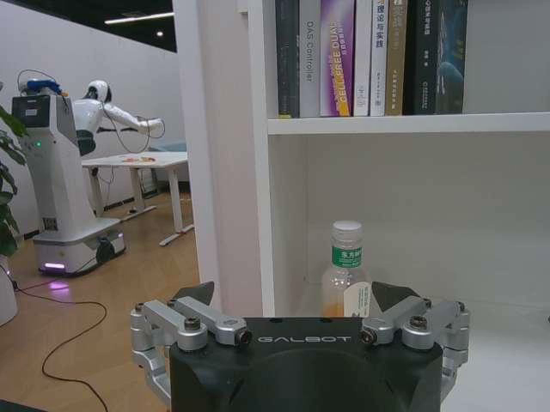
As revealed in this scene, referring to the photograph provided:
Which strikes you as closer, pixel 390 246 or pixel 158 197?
pixel 390 246

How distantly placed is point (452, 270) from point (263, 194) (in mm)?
392

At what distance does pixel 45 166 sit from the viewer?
214.3cm

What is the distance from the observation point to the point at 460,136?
53.2 cm

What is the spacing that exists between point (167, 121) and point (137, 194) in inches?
56.49

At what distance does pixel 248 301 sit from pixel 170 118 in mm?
4515

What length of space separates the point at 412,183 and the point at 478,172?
3.95 inches

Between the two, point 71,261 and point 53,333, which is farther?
point 71,261

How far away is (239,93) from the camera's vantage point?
0.618 metres

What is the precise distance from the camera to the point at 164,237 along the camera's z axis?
2.991m

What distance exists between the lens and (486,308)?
1.862ft

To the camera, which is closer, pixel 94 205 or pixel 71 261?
pixel 71 261

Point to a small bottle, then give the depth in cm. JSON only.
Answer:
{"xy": [345, 276], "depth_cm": 43.0}

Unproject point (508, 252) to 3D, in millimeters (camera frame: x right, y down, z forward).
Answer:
(384, 71, 556)

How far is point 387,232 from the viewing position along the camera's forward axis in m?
0.607

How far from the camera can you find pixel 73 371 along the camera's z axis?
1431 millimetres

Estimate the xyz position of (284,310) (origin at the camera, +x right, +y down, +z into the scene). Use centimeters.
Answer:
(1.1, 14.8, 50.0)

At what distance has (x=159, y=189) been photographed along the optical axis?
15.530ft
